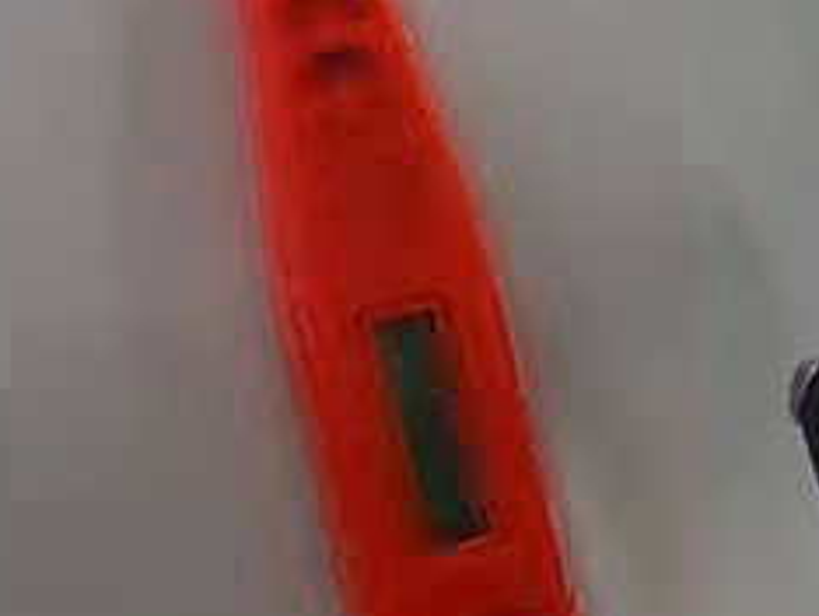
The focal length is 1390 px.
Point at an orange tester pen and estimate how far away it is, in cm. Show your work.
Location: (397, 337)
Edge pixels: (270, 279), (478, 228)
Span in the image = sqrt((478 - 270)^2 + (279 - 228)^2) = 214 px
Real span ≈ 1.6 cm
Depth = focal length * real span / span in the image = 1390 * 1.6 / 214 = 10.4 cm
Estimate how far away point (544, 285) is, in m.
0.11
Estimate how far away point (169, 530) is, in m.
0.11
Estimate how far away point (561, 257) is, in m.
0.11
